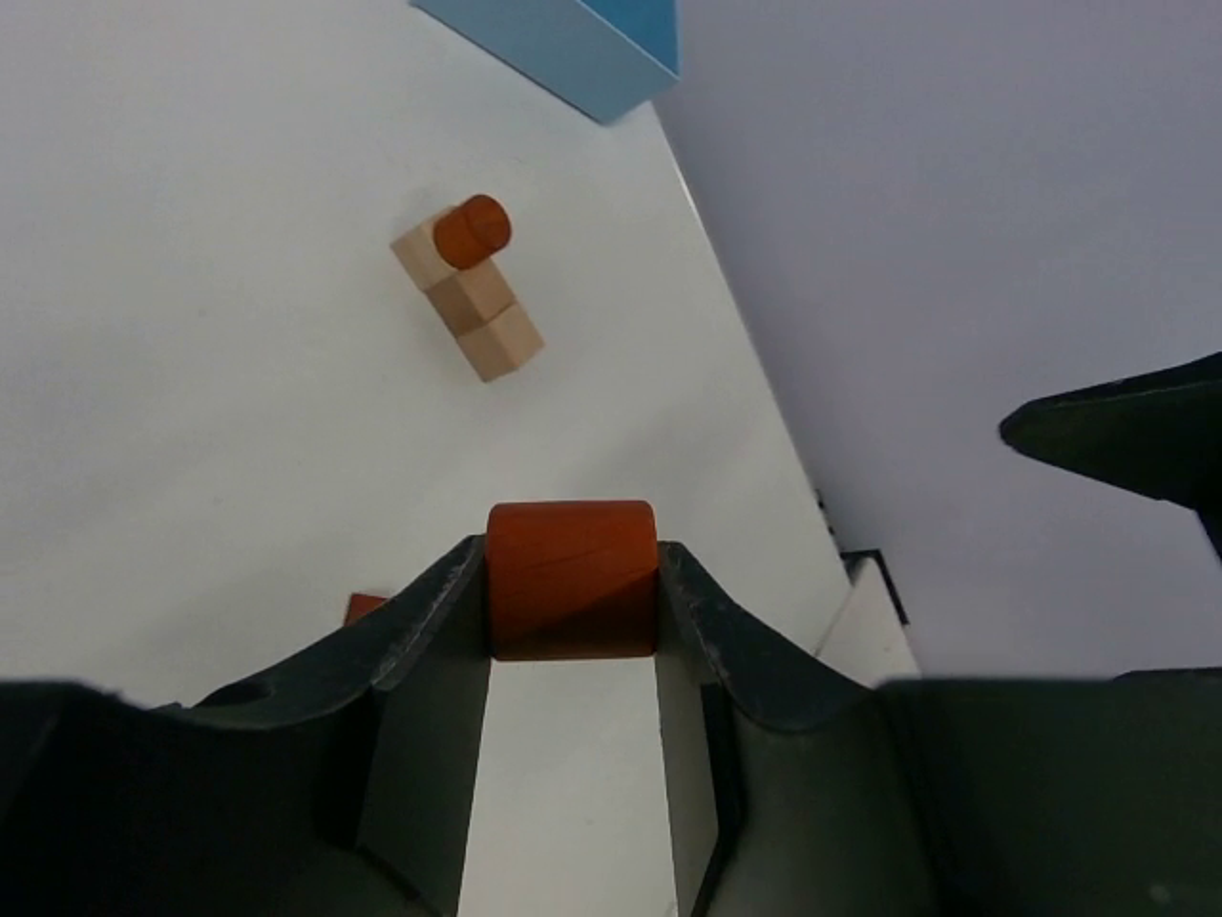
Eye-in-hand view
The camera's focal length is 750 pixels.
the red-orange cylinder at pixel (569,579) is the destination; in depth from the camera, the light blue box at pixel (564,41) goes closer
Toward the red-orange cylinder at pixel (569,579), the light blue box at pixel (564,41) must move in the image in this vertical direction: down.
